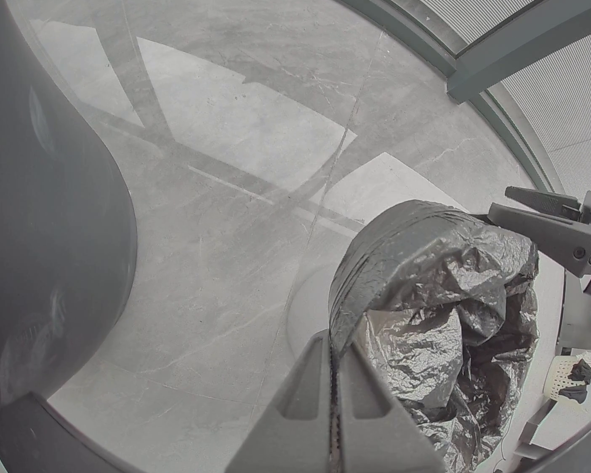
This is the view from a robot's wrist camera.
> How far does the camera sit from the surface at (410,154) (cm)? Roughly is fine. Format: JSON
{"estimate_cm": 41}
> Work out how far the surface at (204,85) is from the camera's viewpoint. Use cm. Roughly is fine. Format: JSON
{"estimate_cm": 30}
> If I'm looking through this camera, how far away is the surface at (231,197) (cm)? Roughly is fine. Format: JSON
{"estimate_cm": 30}
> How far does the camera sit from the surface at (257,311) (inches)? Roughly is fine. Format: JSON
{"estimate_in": 12}
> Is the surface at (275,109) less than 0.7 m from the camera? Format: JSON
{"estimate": true}
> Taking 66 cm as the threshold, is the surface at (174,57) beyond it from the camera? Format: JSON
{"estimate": false}
